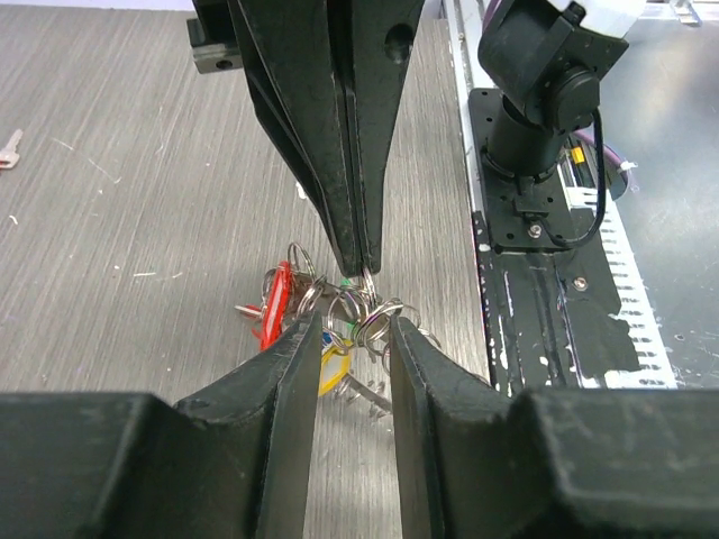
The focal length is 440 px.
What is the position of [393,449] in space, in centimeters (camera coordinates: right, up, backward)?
(2.2, -11.5, -28.4)

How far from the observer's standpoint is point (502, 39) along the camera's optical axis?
30.5 centimetres

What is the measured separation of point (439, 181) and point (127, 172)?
0.29 meters

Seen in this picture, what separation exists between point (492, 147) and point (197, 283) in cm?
27.5

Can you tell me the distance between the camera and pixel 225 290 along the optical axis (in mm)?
343

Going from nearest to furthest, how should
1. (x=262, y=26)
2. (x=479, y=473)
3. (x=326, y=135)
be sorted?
(x=479, y=473), (x=262, y=26), (x=326, y=135)

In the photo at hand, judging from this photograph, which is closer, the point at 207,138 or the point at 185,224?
the point at 185,224

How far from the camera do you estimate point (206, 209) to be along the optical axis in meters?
0.38

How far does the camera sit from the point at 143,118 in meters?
0.44

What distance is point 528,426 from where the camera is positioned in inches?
1.41

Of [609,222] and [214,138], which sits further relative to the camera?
[214,138]

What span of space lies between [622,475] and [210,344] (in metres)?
0.32

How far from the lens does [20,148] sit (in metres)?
0.42

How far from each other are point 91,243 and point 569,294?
1.277 ft

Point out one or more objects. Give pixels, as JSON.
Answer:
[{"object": "keys", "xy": [275, 307]}, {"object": "pale key", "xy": [9, 149]}]

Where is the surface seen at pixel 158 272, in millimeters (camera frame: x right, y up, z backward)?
(-161, -1, -351)

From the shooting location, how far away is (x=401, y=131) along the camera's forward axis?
437 millimetres

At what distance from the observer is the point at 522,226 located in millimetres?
367
